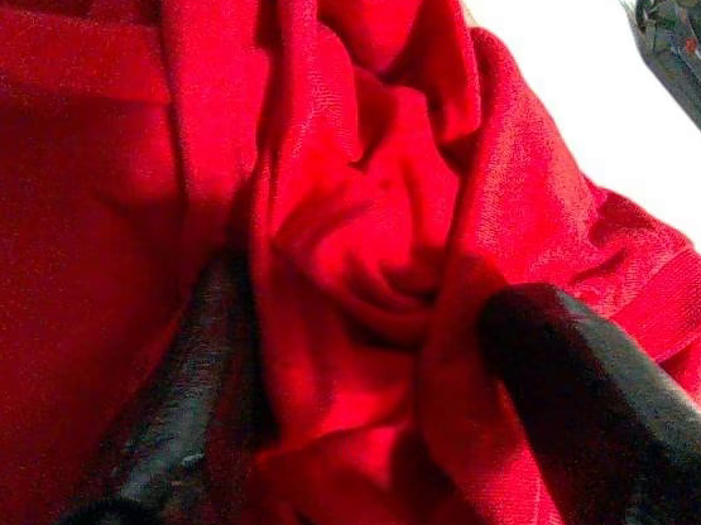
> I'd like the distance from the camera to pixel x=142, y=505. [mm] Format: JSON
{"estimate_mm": 53}
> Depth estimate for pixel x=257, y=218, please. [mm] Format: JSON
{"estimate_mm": 86}
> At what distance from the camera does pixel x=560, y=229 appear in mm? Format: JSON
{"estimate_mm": 109}
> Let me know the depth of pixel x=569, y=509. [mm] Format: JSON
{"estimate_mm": 72}
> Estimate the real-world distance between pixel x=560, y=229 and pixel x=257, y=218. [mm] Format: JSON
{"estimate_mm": 65}
